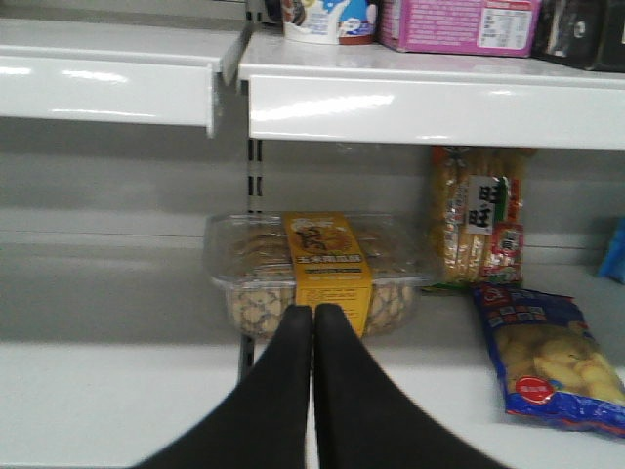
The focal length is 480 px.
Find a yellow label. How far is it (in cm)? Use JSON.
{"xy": [333, 273], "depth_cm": 45.3}
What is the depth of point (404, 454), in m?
0.061
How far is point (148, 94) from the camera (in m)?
0.233
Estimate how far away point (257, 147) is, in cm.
61.3
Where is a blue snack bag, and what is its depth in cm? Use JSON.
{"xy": [557, 378], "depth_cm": 42.1}
